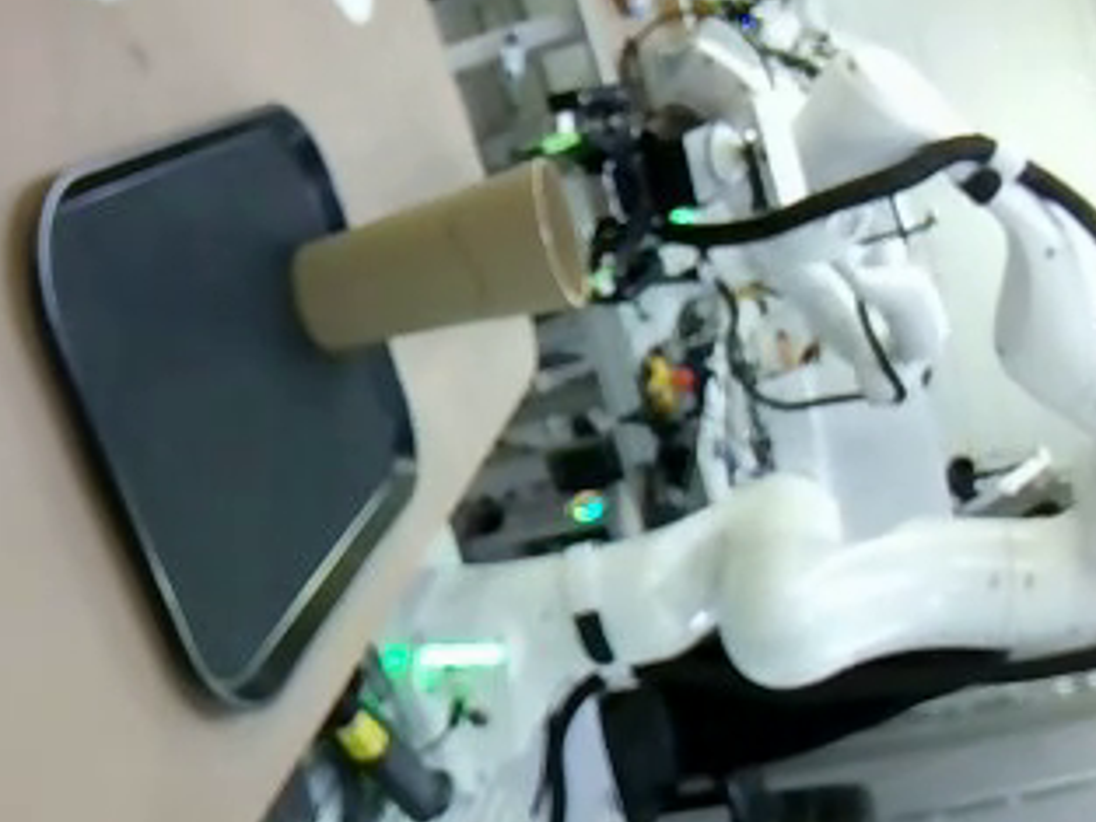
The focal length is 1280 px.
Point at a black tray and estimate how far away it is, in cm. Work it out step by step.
Pixel: (257, 456)
Endpoints: (152, 154), (314, 627)
Apparent size = sqrt((314 - 152)^2 + (627 - 154)^2) = 500 px
Physical size ≈ 25.9 cm
Distance from the camera = focal length * physical size / apparent size = 1280 * 25.9 / 500 = 66.3 cm
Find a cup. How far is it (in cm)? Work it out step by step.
Pixel: (491, 250)
Endpoints: (294, 299), (576, 228)
Apparent size = sqrt((576 - 294)^2 + (299 - 228)^2) = 291 px
Physical size ≈ 16.7 cm
Distance from the camera = focal length * physical size / apparent size = 1280 * 16.7 / 291 = 73.5 cm
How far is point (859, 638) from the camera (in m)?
0.976
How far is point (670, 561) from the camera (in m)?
1.073
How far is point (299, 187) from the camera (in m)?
0.783
